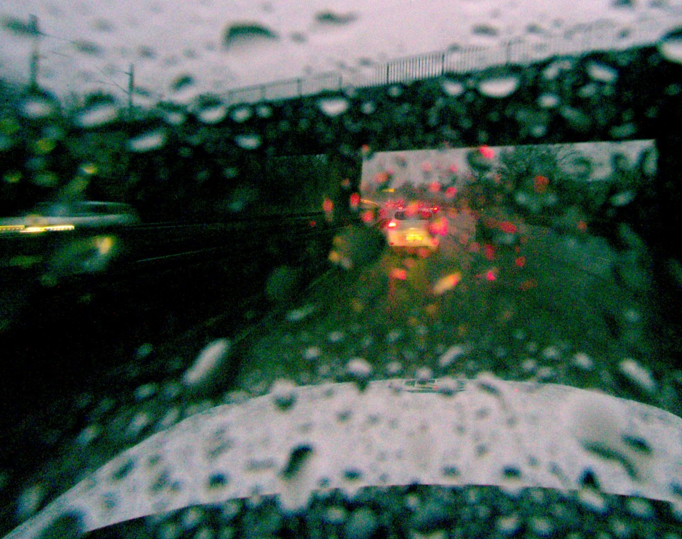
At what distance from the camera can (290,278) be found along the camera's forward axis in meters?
9.94

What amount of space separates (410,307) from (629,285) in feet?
21.3

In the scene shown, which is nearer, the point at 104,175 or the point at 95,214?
the point at 95,214

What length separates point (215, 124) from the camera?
91.0 ft

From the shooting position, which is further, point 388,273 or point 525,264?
point 525,264

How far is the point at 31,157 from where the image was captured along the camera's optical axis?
2989 centimetres

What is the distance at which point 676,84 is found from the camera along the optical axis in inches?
460

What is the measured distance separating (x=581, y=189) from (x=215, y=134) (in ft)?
89.9

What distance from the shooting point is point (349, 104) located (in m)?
20.2

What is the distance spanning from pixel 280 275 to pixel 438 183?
19.5ft

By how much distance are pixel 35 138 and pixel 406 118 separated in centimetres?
2154

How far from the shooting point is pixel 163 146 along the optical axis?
106 feet

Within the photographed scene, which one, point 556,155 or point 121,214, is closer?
point 121,214

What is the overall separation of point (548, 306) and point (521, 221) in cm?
1267

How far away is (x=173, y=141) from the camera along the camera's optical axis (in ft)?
101

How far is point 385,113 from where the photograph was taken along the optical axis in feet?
63.5

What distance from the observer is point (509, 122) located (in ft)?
54.7

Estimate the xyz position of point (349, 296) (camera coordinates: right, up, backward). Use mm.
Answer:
(186, -439, -8062)

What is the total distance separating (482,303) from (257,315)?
131 inches

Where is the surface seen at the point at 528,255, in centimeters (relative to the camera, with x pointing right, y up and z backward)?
(768, 50, -1801)

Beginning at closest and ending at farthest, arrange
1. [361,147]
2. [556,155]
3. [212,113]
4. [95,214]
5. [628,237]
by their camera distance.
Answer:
[95,214], [628,237], [212,113], [361,147], [556,155]

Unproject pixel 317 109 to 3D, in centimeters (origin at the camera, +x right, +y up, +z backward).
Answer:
(-108, 753, -2178)

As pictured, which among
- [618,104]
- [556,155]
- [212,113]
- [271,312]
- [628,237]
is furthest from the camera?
[556,155]
